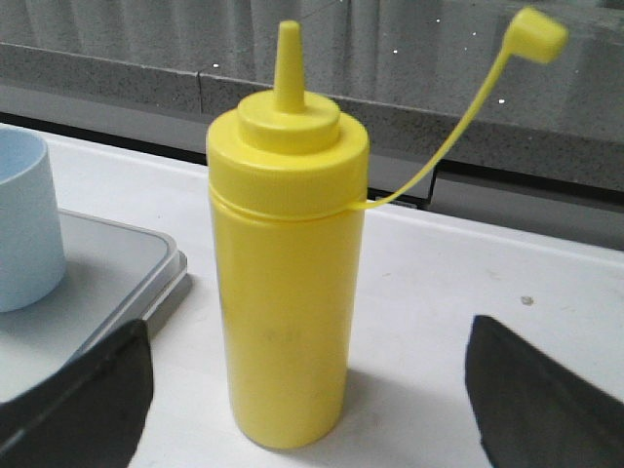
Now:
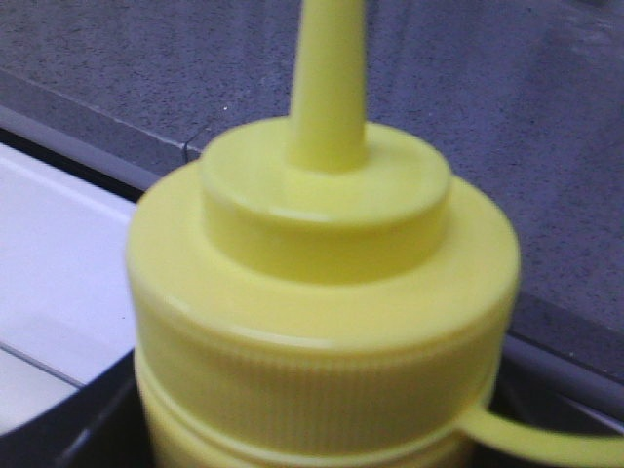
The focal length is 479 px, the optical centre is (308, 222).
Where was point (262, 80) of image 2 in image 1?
[255, 44]
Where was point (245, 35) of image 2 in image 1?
[238, 27]
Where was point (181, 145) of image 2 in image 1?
[195, 74]
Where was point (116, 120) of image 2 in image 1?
[143, 66]
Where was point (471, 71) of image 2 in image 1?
[427, 33]
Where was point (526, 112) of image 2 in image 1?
[476, 47]
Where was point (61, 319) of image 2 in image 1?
[109, 218]
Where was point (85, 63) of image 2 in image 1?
[114, 44]
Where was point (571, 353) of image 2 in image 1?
[539, 172]
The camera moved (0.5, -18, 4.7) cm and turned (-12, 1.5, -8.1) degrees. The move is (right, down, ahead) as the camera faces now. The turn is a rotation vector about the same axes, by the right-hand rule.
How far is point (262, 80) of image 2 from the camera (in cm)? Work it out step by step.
In image 1: (255, 44)
Lens distortion: small
Without the rotation = (255, 44) rotated by (12, -1.5, 8.1) degrees = (272, -90)
Shift in y = -90 - 80 = -170 px
Pixels from centre = -90 - 222 = -312 px
Depth = (focal length * move down - pixels from centre * move ahead) / shift = (479 * (-18) - (-312) * 4.7) / (-170) = (-8622 - (-1466.4)) / (-170) = -7155.6 / (-170) = 42.1 cm
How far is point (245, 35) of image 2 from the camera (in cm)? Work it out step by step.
In image 1: (238, 27)
Lens distortion: small
Without the rotation = (238, 27) rotated by (12, -1.5, 8.1) degrees = (255, -114)
Shift in y = -114 - 35 = -149 px
Pixels from centre = -114 - 222 = -336 px
Depth = (focal length * move down - pixels from centre * move ahead) / shift = (479 * (-18) - (-336) * 4.7) / (-149) = (-8622 - (-1579.2)) / (-149) = -7042.8 / (-149) = 47.3 cm
